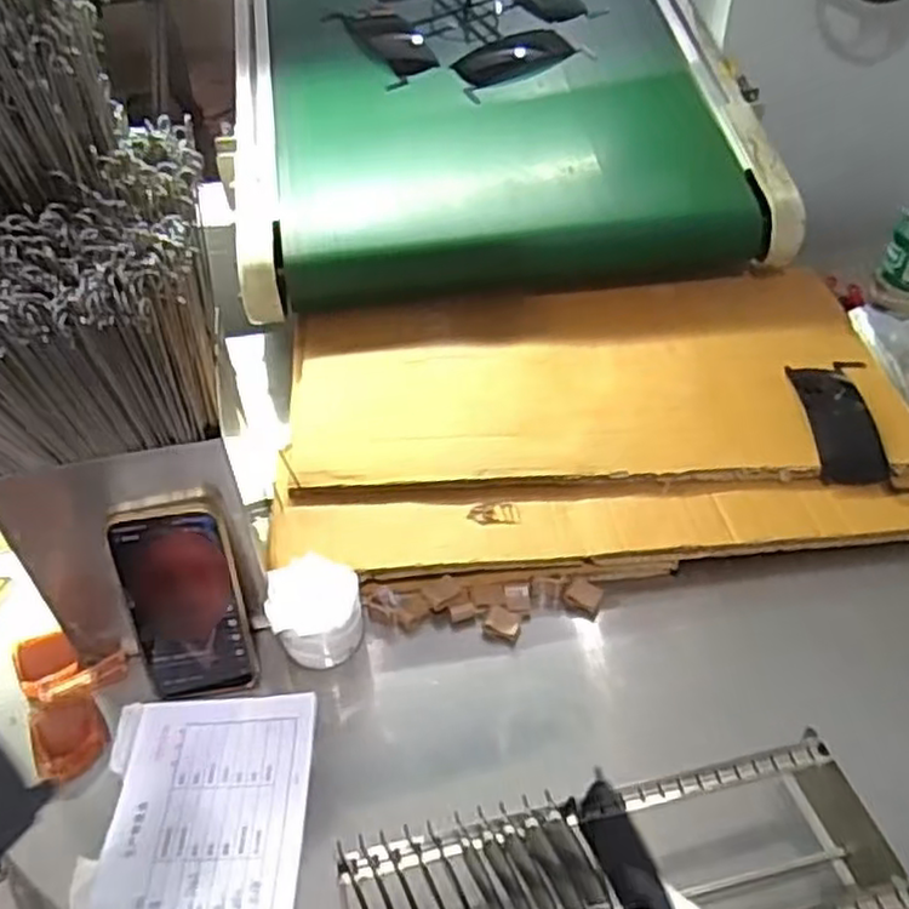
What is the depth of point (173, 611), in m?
0.573
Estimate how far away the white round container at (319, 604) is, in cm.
63.2
